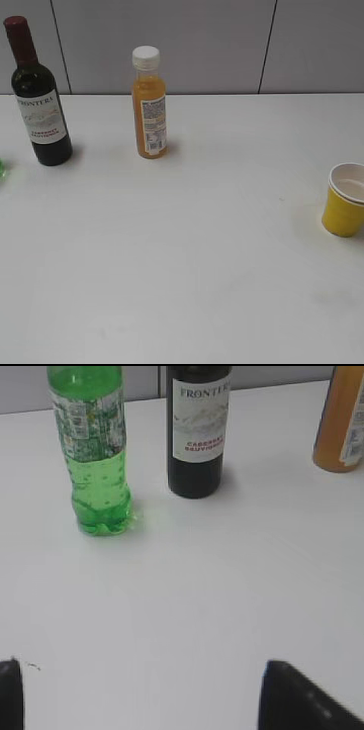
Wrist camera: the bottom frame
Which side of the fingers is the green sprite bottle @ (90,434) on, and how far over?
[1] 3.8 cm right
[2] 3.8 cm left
[2]
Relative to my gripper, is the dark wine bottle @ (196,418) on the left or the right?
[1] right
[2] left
[1]
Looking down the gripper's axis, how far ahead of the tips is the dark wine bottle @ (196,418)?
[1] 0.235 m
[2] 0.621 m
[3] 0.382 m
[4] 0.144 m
[3]
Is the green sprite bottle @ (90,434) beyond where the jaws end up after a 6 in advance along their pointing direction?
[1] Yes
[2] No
[1]
